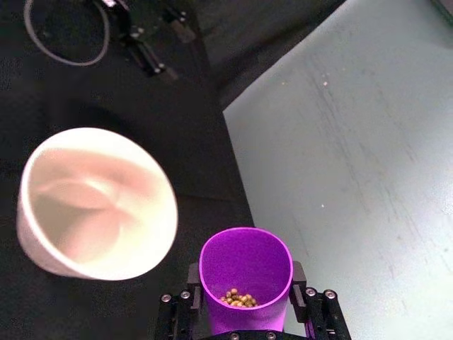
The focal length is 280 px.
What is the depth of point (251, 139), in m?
0.92
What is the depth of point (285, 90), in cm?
86.6
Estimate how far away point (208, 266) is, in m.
0.16
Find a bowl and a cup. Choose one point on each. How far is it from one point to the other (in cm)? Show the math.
Bowl: at (42, 248), depth ≈ 18.3 cm
Cup: at (244, 263), depth ≈ 17.1 cm
Difference across the image ≈ 13.3 cm
Depth difference = 18.3 − 17.1 = 1.2 cm
Straight-line distance = √(difference across the image² + depth difference²) = √(13.3² + 1.2²) = 13.4 cm
